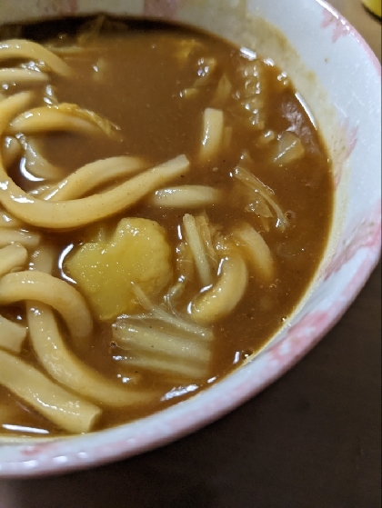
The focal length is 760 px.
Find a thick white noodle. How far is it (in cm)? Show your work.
Location: (73, 363)
Endpoints: (26, 314), (125, 406)
Apparent span = √((125 − 26)² + (406 − 314)²) = 135 px
Physical span ≈ 4.5 cm
Depth = focal length × physical span / apparent span = 760 × 4.5 / 135 = 25.3 cm
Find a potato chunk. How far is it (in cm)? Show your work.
Location: (121, 266)
Endpoints: (83, 293), (165, 234)
Apparent span = √((165 − 83)² + (293 − 234)²) = 101 px
Physical span ≈ 3.6 cm
Depth = focal length × physical span / apparent span = 760 × 3.6 / 101 = 27.1 cm
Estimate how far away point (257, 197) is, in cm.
29.0
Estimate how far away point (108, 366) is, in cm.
25.9
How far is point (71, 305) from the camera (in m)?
0.259
